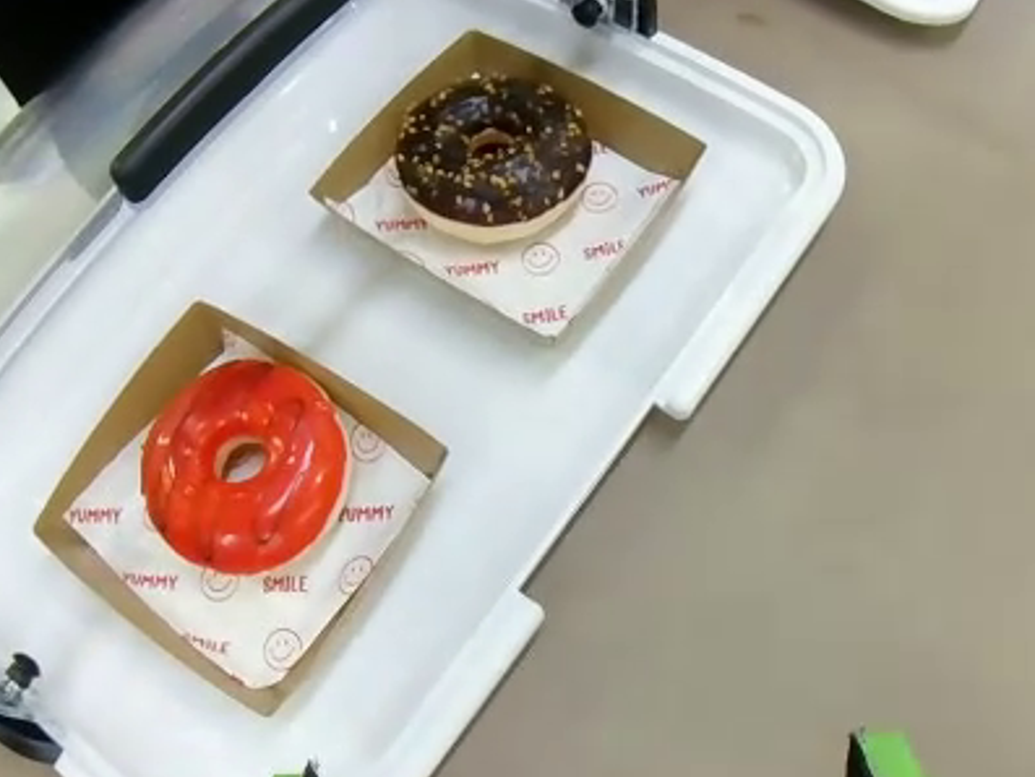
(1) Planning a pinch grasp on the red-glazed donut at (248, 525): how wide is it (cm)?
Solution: 9.0
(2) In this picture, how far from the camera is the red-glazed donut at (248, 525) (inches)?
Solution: 14.2
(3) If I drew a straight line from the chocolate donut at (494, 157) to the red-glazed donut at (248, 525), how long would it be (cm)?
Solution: 19.6
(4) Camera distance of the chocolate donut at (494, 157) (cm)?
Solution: 41.1
